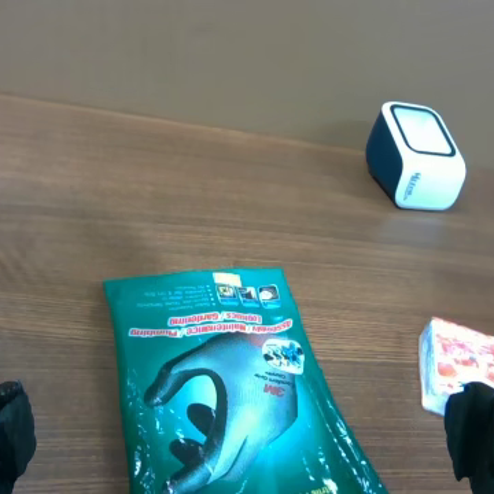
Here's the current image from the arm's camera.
The Euclidean distance from the gripper fingertips to the green glove package near (x=235, y=426) is 0.163 m.
